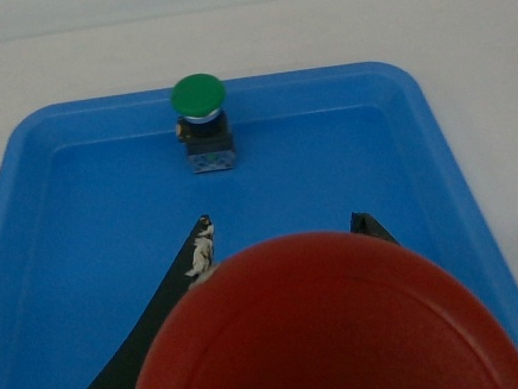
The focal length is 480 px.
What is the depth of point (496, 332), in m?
0.064
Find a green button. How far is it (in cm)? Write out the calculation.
Location: (199, 96)
Edge pixels: (171, 96), (225, 96)
Size in the image = 225 - 171 = 54 px
Physical size ≈ 3.7 cm
Depth = focal length * physical size / size in the image = 480 * 3.7 / 54 = 32.9 cm
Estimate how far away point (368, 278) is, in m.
0.068
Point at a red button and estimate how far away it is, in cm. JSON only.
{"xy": [339, 330], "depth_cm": 6.3}
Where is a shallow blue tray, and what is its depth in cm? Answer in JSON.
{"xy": [67, 306], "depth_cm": 31.9}
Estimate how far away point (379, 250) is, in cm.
7.2
